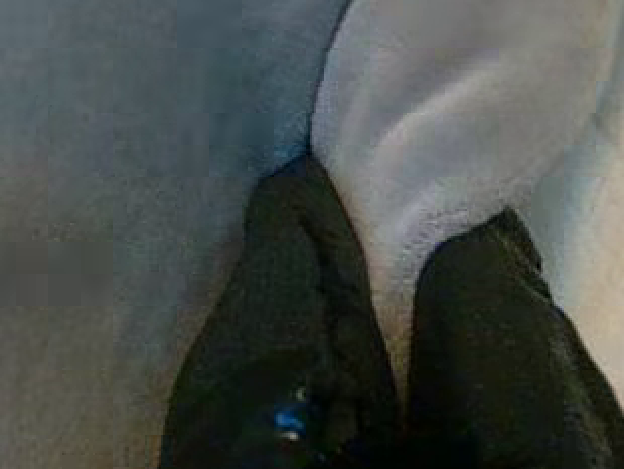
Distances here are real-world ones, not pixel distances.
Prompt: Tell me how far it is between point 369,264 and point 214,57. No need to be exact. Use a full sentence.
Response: In the real scene, point 369,264 and point 214,57 are separated by 1 inch, point to point.

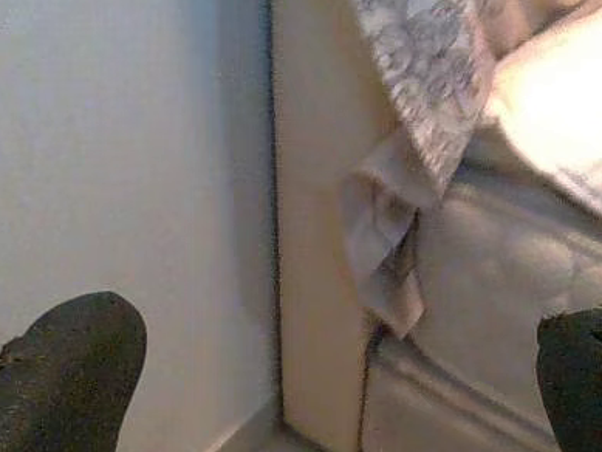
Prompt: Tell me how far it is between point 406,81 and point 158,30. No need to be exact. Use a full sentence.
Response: In the real scene, point 406,81 and point 158,30 are separated by 8 inches, point to point.

